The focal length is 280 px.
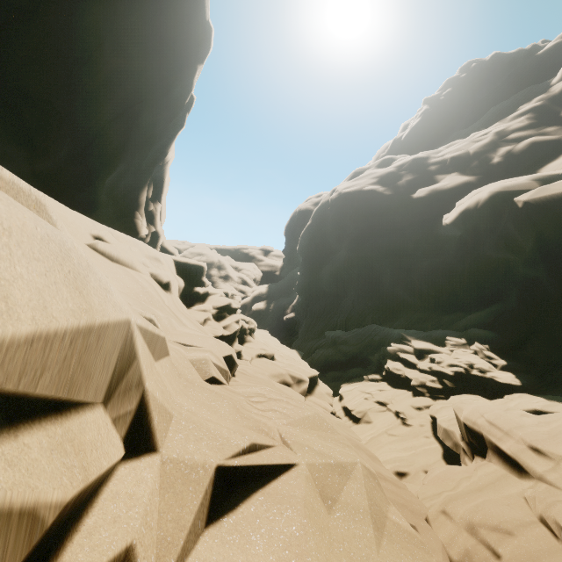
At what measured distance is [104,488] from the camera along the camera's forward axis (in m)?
1.26

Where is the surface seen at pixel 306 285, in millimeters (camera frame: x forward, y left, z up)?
(54281, -4834, -933)

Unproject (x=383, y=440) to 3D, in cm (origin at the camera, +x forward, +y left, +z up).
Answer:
(1409, -513, -799)

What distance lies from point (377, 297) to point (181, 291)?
97.3ft

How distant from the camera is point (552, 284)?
1795cm

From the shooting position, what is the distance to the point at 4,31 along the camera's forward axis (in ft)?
34.9

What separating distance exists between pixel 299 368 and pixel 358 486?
996 centimetres

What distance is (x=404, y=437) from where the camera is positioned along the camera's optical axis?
1383 cm

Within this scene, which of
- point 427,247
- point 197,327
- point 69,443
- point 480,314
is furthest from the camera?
point 427,247

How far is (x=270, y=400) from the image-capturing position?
141 inches

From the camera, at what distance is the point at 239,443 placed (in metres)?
2.11

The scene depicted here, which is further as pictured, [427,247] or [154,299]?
[427,247]

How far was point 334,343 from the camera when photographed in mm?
31266

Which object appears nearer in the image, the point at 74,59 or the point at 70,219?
the point at 70,219

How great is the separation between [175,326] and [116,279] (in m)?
1.54

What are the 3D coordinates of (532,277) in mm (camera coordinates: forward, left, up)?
(20125, -18018, 283)

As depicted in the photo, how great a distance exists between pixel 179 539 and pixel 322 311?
47.1m

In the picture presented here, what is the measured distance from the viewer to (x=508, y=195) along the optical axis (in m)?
20.7

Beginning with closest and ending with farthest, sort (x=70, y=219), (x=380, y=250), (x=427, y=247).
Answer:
(x=70, y=219), (x=427, y=247), (x=380, y=250)

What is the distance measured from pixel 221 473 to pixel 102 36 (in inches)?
736

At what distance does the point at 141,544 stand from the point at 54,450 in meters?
0.76

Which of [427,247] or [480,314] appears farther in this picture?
[427,247]

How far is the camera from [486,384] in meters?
16.1
